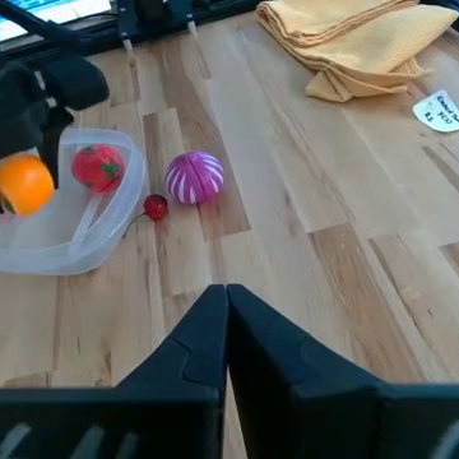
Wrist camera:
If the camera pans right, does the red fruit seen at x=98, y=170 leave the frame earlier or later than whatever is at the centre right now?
Earlier
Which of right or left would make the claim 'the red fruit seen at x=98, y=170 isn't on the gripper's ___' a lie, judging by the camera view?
Left
